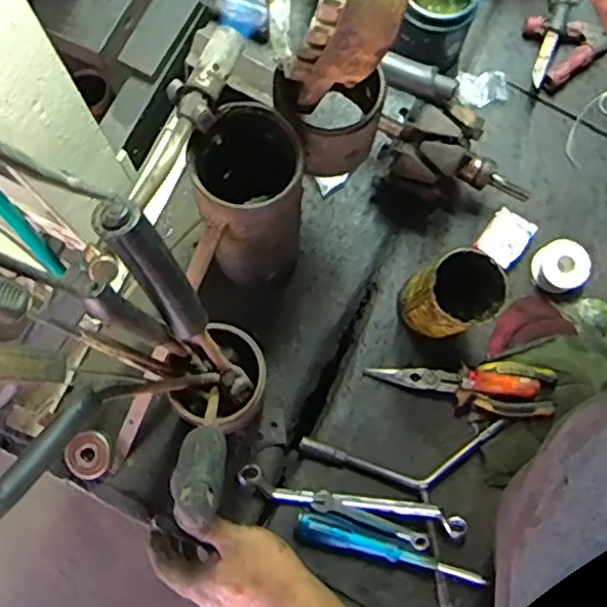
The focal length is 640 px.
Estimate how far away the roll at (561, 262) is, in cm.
70.0
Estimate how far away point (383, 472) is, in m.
0.641
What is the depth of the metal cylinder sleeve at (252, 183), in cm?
57.9
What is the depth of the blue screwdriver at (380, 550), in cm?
61.7
